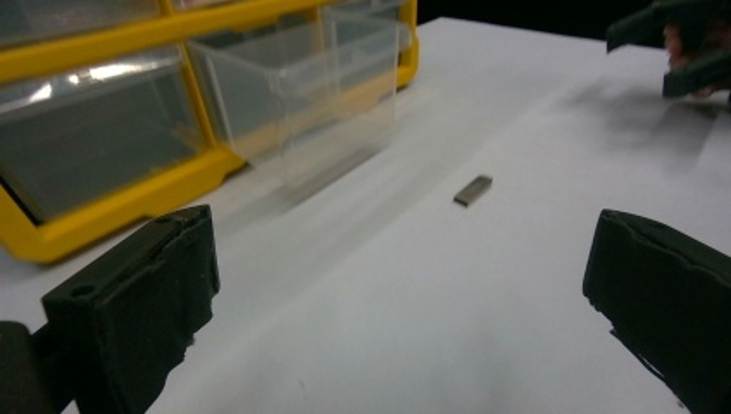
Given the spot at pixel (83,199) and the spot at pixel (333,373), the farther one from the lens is the spot at pixel (83,199).
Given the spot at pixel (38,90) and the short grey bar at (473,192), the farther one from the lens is the short grey bar at (473,192).
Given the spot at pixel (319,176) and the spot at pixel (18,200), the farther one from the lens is the spot at pixel (319,176).
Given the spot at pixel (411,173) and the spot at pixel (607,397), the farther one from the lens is the spot at pixel (411,173).
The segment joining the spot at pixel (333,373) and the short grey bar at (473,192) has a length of 163 millimetres.
